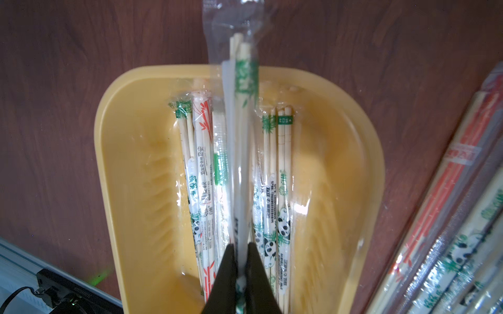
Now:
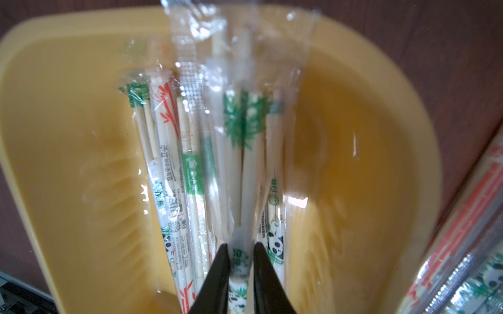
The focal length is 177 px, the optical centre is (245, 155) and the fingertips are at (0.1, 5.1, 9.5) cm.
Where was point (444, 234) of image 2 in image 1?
[418, 218]
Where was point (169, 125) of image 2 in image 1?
[205, 131]
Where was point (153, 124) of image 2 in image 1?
[193, 131]
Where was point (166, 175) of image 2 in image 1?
[200, 170]
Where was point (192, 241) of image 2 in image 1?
[216, 226]
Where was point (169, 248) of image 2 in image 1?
[197, 231]
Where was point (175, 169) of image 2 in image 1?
[207, 166]
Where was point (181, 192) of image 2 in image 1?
[210, 184]
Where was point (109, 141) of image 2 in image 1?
[154, 144]
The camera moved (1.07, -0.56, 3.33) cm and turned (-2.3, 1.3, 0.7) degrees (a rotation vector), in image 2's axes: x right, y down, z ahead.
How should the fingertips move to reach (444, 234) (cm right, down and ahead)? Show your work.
In image 1: (418, 218)
Lens distortion: small
With the camera's turn undone = (418, 218) rotated by (2.3, -1.3, -0.7) degrees = (409, 207)
Disparity in x = 409 − 444 = -35 px
Pixels from centre = 409 − 245 = 164 px
Depth = (focal length × move right − pixels from centre × move ahead) ÷ disparity = (177 × 1.07 − 164 × 3.33) ÷ (-35) = (189.39 − 546.12) ÷ (-35) = -356.73 ÷ (-35) = 10.2 cm
Right of the camera ≈ 11.6 cm
Down from the camera ≈ 4.3 cm
Offset = (right, down, depth) − fingertips = (11.6, 4.3, 10.2) − (0.1, 5.1, 9.5) = (11.5, -0.8, 0.7) cm
Between the fingers? no
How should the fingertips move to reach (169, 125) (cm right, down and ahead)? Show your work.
In image 1: (205, 131)
Lens distortion: small
With the camera's turn undone = (205, 131) rotated by (2.3, -1.3, -0.7) degrees = (200, 124)
Disparity in x = 200 − 169 = 31 px
Pixels from centre = 200 − 245 = -45 px
Depth = (focal length × move right − pixels from centre × move ahead) ÷ disparity = (177 × 1.07 − (-45) × 3.33) ÷ 31 = (189.39 − (-149.85)) ÷ 31 = 339.24 ÷ 31 = 10.9 cm
Right of the camera = (x − centre x) × depth ÷ focal length = (169 − 245) × 10.9 ÷ 177 = -4.7 cm
Down from the camera = (y − centre y) × depth ÷ focal length = (125 − 155) × 10.9 ÷ 177 = -1.8 cm
Offset = (right, down, depth) − fingertips = (-4.7, -1.8, 10.9) − (0.1, 5.1, 9.5) = (-4.8, -6.9, 1.4) cm
Between the fingers? no
